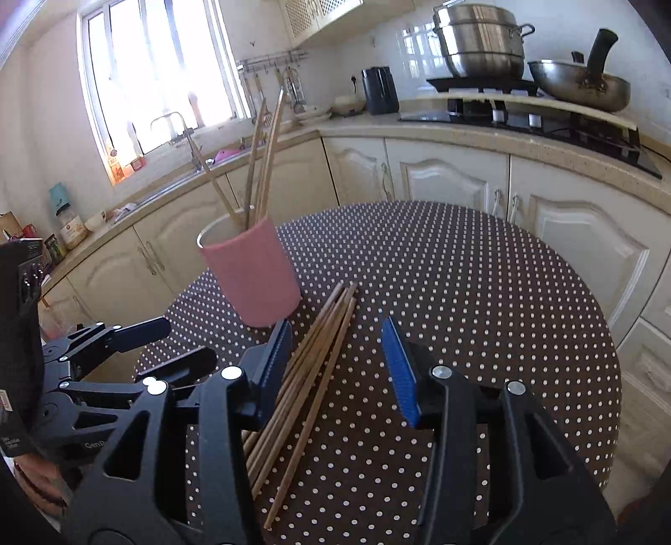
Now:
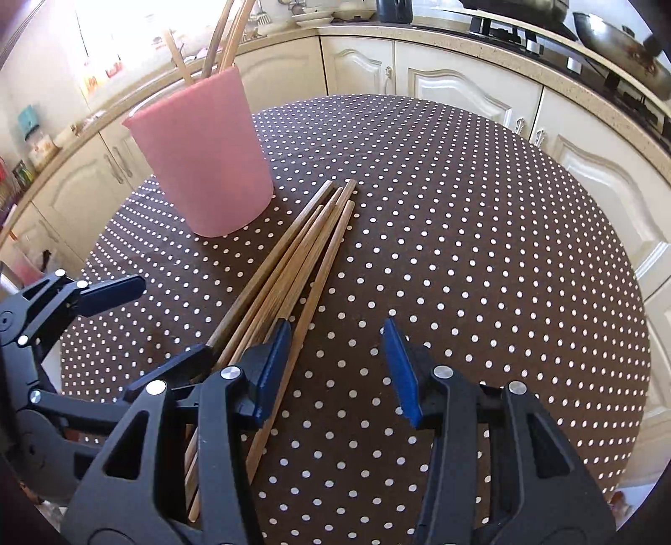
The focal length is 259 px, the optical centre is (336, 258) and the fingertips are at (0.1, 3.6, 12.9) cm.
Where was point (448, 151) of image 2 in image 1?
[432, 248]
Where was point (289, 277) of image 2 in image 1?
[317, 347]
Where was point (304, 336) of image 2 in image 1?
[325, 389]
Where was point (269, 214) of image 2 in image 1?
[299, 310]
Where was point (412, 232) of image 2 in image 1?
[406, 315]
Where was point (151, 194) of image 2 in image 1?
[203, 294]
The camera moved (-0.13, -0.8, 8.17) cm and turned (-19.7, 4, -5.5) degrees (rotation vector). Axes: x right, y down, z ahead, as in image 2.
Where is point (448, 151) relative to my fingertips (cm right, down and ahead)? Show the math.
In image 1: (432, 248)
Lens distortion: too large to triangulate
Depth: about 21.1 cm
Right of the camera: about 10.5 cm
Down from the camera: about -10.0 cm
Offset = (right, down, depth) - fingertips = (10.5, -10.0, 21.1) - (0.1, 3.6, 12.9) = (10.4, -13.6, 8.2) cm
Between the fingers? no
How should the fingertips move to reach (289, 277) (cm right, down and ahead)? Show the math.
In image 1: (317, 347)
Lens distortion: too large to triangulate
Depth: about 14.0 cm
Right of the camera = (x - centre x) * depth / focal length = (289 - 336) * 14.0 / 259 = -2.5 cm
Down from the camera = (y - centre y) * depth / focal length = (277 - 258) * 14.0 / 259 = 1.0 cm
Offset = (right, down, depth) - fingertips = (-2.5, 1.0, 14.0) - (0.1, 3.6, 12.9) = (-2.6, -2.6, 1.1) cm
Between the fingers? no
